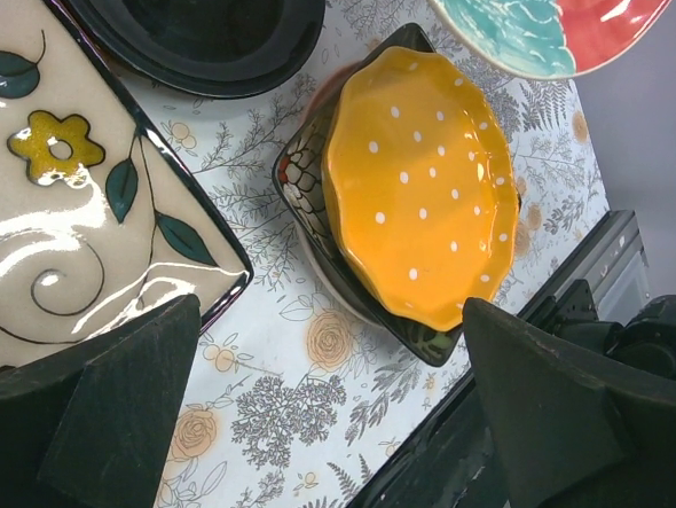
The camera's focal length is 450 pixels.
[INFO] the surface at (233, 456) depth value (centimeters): 26.2
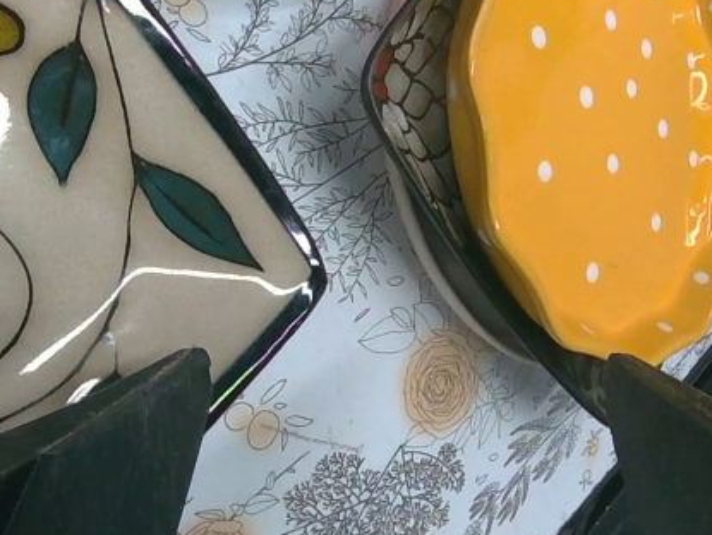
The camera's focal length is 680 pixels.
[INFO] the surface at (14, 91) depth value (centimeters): 14.8
